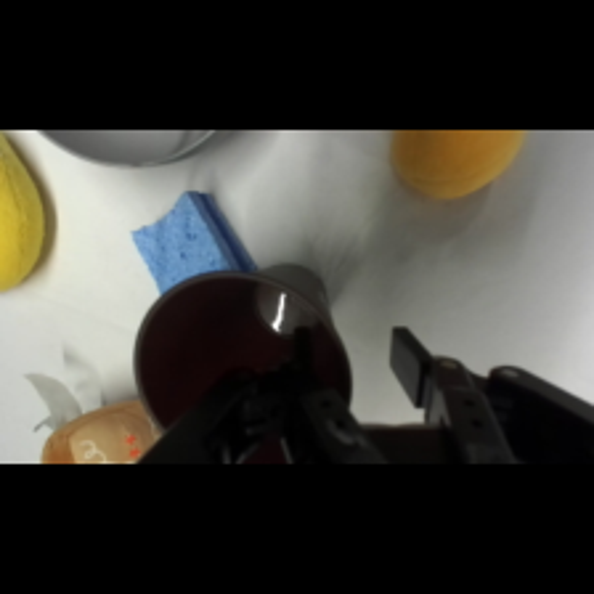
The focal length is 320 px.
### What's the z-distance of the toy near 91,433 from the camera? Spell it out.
Twenty-four centimetres

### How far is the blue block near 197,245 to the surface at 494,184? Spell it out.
Twenty centimetres

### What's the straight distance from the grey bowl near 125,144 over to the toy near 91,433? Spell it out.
Twenty-one centimetres

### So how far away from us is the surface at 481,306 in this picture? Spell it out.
Twenty-three centimetres

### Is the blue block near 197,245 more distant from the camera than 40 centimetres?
No

